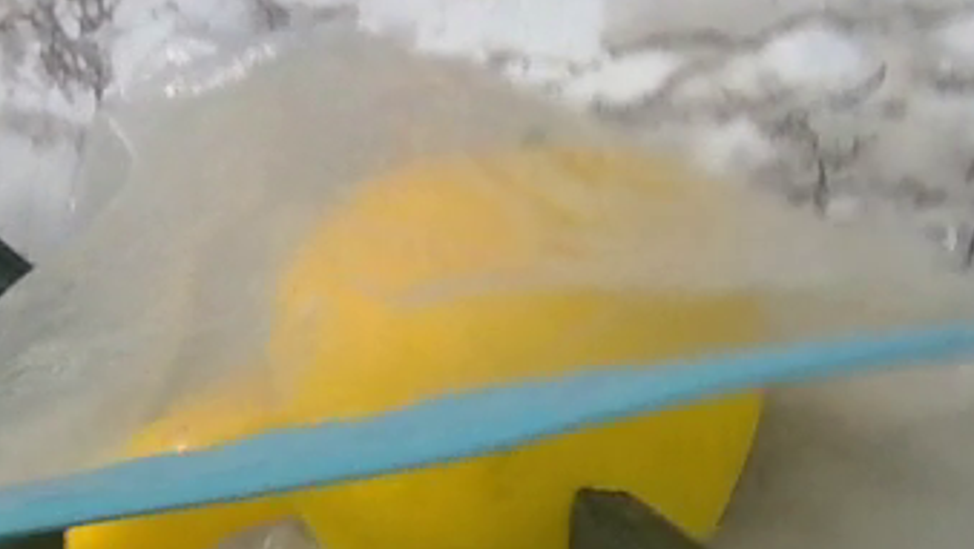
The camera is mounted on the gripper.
<question>Looking down from my wrist, is the lemon at pixel x=429, y=291 off to my left?</question>
<answer>no</answer>
<question>how much further does the gripper need to advance to be level with the lemon at pixel x=429, y=291
Give it in centimeters.</question>
<answer>4.1 cm</answer>
